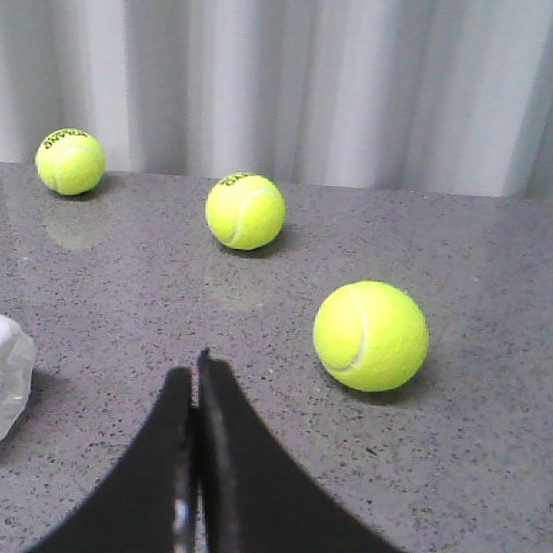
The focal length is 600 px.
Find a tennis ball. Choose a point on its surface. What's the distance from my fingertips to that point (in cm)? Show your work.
Where the fingertips would meet: pixel (200, 408), depth ≈ 11.7 cm
Tennis ball: pixel (371, 328), depth ≈ 34.4 cm
Forward = object depth − fingertip depth = 34.4 − 11.7 = 22.7 cm
Right of the fingertips ≈ 9.8 cm
Down from the fingertips ≈ 1.6 cm
Total distance = √(forward² + right² + down²) = √(22.7² + 9.8² + 1.6²) = 24.8 cm
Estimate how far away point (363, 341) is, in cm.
34.3
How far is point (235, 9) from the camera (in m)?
0.578
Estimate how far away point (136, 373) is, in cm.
38.8
